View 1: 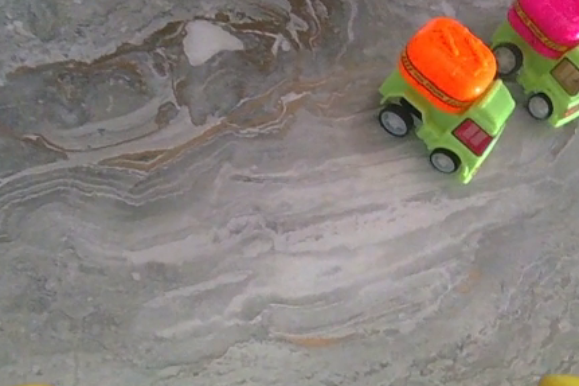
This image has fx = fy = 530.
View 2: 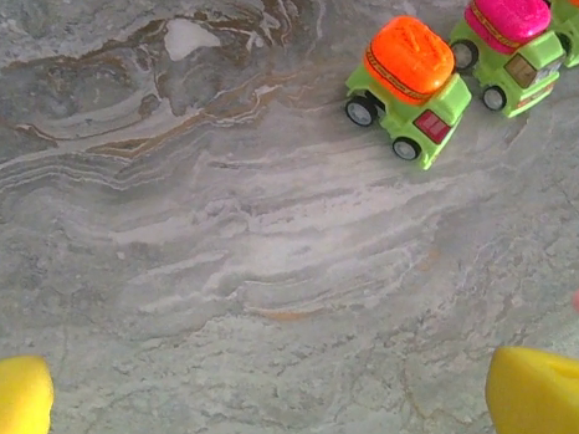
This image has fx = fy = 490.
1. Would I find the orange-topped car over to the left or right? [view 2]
Right
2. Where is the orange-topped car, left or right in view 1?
Right
